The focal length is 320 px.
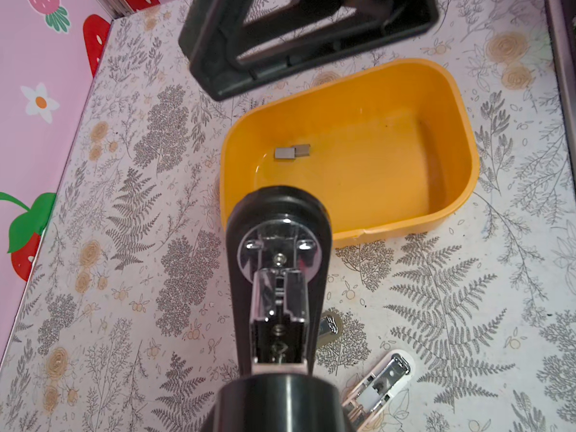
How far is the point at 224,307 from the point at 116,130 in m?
0.373

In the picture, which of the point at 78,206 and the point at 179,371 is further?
the point at 78,206

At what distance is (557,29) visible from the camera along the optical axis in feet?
1.166

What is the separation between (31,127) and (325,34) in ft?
2.100

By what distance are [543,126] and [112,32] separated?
0.751 metres

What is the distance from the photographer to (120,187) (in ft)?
1.660

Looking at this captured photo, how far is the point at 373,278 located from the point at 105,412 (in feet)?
1.171

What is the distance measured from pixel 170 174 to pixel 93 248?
0.159 m

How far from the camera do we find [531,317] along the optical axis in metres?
0.280

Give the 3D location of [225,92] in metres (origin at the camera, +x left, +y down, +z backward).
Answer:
(0.023, -0.041, -0.119)

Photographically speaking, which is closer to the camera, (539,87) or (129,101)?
(539,87)

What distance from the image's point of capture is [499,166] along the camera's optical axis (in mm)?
332

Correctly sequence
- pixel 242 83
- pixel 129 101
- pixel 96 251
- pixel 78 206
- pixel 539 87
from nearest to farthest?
pixel 242 83, pixel 539 87, pixel 96 251, pixel 78 206, pixel 129 101

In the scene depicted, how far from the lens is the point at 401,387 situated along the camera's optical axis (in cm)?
28.7

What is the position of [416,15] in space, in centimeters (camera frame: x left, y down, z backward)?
(-4.2, -6.2, -11.2)

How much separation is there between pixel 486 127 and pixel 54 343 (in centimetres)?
60.8

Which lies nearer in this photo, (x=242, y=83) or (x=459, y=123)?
(x=242, y=83)

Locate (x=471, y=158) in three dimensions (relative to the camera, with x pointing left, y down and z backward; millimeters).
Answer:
(-153, -43, -277)

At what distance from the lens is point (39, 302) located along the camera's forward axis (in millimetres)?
480

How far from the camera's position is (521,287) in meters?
0.290

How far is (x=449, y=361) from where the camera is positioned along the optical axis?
0.287 metres

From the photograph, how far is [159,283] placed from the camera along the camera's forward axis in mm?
419

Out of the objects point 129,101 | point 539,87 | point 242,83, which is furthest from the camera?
point 129,101
